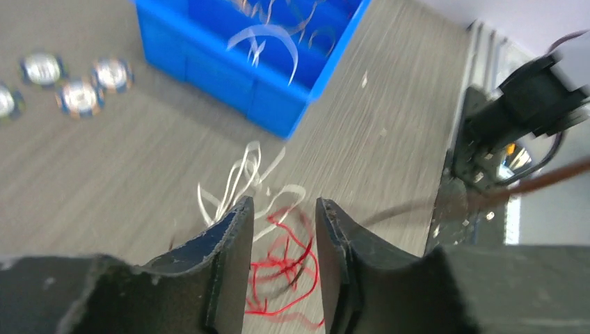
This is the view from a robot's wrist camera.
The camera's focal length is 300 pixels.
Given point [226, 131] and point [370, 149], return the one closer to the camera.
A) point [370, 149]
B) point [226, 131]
B
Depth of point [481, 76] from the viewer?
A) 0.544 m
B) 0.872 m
A
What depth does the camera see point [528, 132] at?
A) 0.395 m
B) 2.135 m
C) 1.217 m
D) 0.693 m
A
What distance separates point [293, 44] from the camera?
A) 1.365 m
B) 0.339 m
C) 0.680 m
B
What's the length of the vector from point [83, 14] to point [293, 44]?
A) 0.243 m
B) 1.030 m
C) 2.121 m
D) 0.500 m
A
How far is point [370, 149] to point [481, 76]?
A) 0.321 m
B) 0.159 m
A
